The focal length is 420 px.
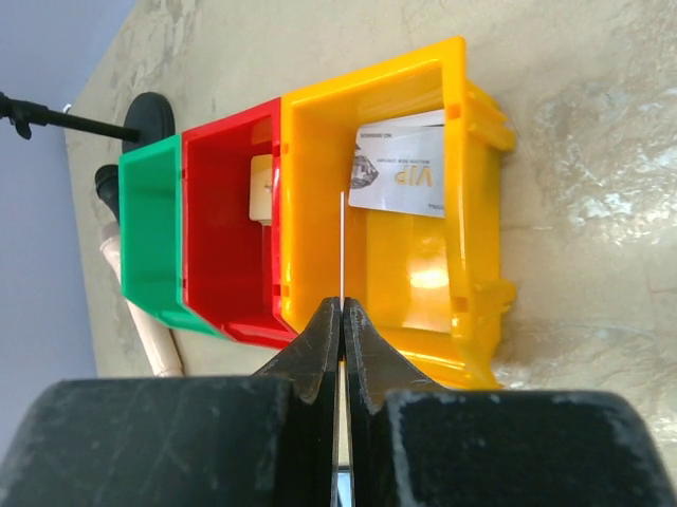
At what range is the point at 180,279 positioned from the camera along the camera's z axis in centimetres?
33.6

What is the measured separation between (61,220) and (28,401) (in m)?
0.310

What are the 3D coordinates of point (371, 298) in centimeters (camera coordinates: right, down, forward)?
(1.8, 2.8, 30.8)

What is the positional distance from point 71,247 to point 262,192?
571 millimetres

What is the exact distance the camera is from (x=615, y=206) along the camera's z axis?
21.4cm

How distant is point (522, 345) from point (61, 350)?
72.7cm

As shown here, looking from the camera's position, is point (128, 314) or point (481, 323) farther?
point (128, 314)

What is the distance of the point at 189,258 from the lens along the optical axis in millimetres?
330

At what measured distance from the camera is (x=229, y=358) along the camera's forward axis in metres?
0.432

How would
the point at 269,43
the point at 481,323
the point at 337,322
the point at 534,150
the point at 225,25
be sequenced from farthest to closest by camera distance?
the point at 225,25 > the point at 269,43 > the point at 534,150 > the point at 481,323 > the point at 337,322

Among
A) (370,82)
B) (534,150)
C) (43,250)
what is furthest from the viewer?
(43,250)

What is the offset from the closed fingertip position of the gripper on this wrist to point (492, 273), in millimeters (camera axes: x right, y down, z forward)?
(84, -10, 88)

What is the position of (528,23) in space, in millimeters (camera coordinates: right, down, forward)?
(105, -137, 239)

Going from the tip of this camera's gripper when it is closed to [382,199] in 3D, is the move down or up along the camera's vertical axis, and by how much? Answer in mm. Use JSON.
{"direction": "up", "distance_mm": 58}

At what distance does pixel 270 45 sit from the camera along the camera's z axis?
0.379 m

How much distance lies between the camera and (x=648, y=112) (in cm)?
20.4

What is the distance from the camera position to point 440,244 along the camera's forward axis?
274 mm

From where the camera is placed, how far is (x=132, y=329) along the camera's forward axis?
0.574 meters

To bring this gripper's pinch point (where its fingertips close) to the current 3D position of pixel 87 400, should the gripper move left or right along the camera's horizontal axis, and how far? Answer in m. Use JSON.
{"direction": "left", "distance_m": 0.019}

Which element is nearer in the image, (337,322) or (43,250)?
(337,322)

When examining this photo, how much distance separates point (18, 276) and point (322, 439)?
810 millimetres

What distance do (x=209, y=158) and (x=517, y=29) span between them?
9.42 inches

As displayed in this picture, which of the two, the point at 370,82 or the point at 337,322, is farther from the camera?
the point at 370,82

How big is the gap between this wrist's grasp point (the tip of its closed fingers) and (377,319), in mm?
160

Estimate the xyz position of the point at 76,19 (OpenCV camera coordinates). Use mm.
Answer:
(-392, -349, 596)

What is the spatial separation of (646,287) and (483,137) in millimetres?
111

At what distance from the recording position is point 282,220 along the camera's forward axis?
0.257m
